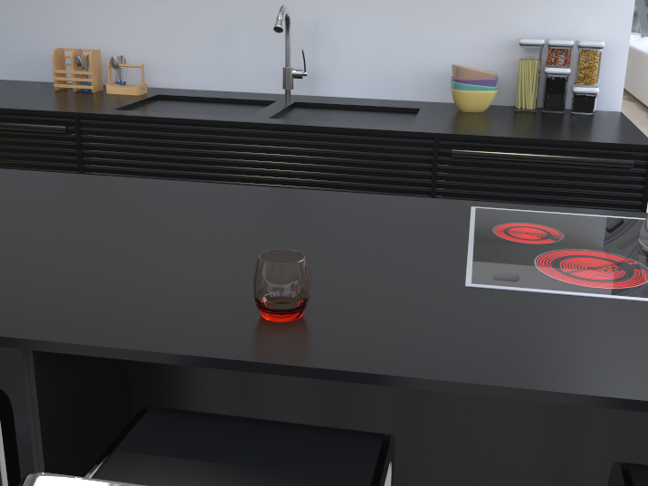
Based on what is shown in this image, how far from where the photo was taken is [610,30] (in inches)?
138

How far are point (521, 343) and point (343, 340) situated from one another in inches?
11.1

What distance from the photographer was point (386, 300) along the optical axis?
56.0 inches

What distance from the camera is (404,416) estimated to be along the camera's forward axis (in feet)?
5.04

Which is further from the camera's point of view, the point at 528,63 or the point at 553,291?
the point at 528,63

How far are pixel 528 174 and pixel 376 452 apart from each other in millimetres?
2020

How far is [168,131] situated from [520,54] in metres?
1.54

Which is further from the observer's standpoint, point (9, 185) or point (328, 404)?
point (9, 185)

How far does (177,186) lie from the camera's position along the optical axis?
2151 mm

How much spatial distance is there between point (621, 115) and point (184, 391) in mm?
2612

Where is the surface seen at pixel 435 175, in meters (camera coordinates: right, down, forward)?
(0.43, -0.26, 3.04)

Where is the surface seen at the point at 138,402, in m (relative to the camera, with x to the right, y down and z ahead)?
(-0.37, 0.32, 1.64)

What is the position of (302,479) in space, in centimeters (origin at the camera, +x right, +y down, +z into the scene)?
(-3, 32, 111)

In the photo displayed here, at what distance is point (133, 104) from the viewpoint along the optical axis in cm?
351

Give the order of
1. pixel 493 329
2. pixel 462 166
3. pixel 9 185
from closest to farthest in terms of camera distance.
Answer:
1. pixel 493 329
2. pixel 9 185
3. pixel 462 166

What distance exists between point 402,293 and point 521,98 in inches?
91.2

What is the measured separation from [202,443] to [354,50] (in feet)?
9.37

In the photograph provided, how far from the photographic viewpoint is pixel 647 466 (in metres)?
1.15

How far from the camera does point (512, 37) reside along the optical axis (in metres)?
3.60

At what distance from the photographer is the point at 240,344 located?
1.24 meters

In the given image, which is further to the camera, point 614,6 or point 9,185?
point 614,6

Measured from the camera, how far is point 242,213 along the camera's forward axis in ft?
6.32

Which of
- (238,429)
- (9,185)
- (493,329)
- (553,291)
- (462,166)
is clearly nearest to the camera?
(238,429)
